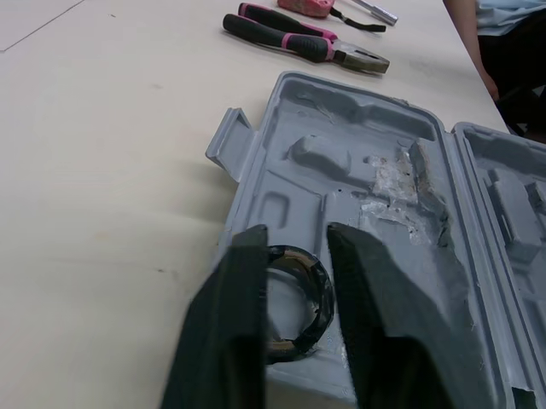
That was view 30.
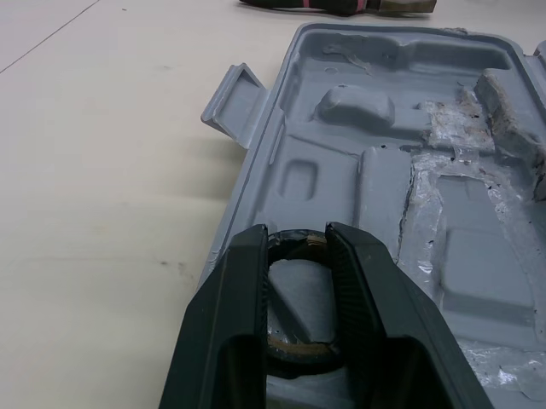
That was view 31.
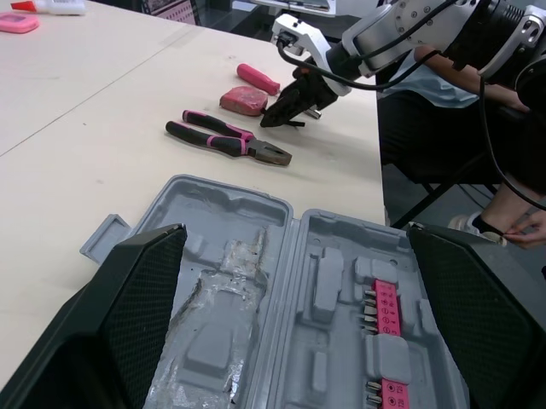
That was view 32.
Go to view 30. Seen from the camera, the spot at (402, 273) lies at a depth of 72 millimetres.
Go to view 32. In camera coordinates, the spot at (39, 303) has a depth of 235 millimetres.
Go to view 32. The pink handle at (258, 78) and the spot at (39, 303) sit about 448 millimetres from each other.
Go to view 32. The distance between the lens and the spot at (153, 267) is 77 millimetres.
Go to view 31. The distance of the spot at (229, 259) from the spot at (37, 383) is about 76 millimetres.
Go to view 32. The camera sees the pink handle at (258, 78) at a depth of 556 millimetres.
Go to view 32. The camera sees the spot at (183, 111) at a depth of 442 millimetres.
